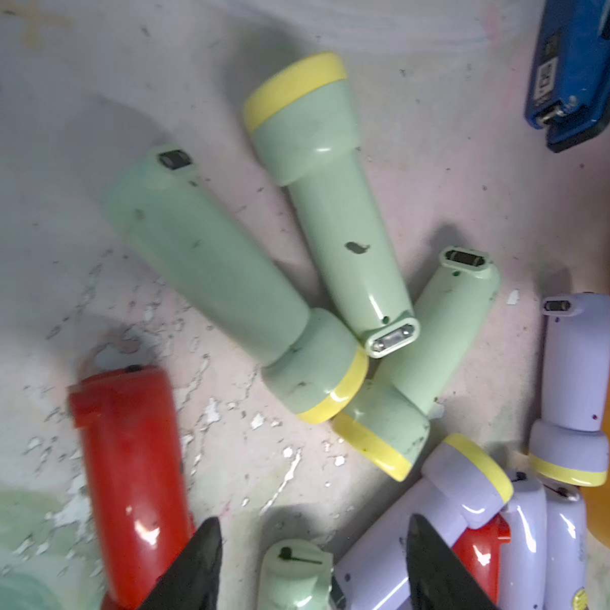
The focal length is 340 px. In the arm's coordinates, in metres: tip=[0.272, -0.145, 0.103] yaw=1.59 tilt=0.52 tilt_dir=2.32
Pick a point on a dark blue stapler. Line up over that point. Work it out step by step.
Dark blue stapler: at (590, 32)
Where the gripper would land: (246, 407)
Gap right in the picture: about 0.196 m
Gap up in the picture: about 0.191 m
Picture right, in the arm's axes = (cos(yaw), sin(yaw)) = (cos(1.59), sin(1.59)) = (-0.019, 1.000)
Picture up, in the arm's axes = (-sin(yaw), cos(yaw)) = (-1.000, -0.019)
Move = gap right * picture right + gap up * picture up = 0.196 * (-0.019, 1.000) + 0.191 * (-1.000, -0.019) = (-0.195, 0.192) m
Target = tip + move = (0.272, -0.145) + (-0.195, 0.192) = (0.077, 0.047) m
Distance to move = sqrt((-0.195)^2 + 0.192^2) = 0.274 m
Lined up already (within 0.02 m)? 0.274 >= 0.02, so no
